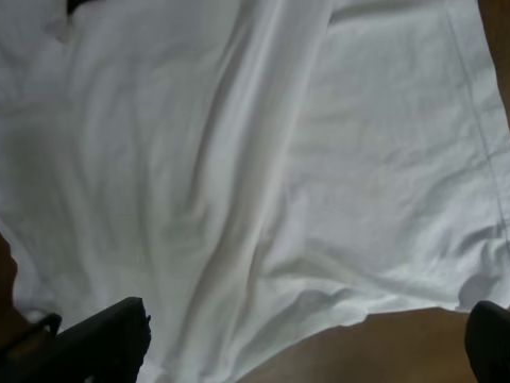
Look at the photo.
Q: how far do I still have to push forward to be even with the white cloth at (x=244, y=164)
a) 111 mm b) 52 mm c) 24 mm d) 237 mm
A: d)
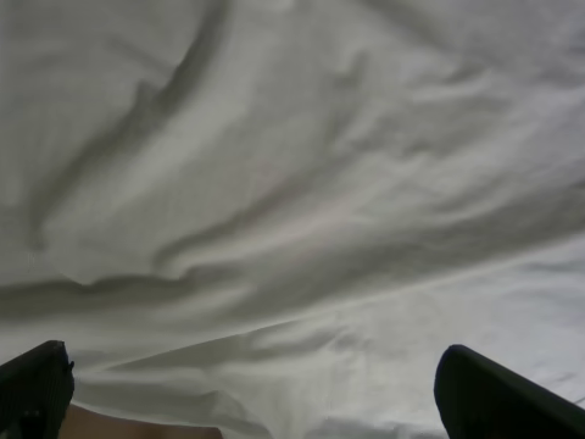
Q: how far do I still have to push forward to be even with the white cloth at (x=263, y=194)
a) 78 mm b) 137 mm
A: b)
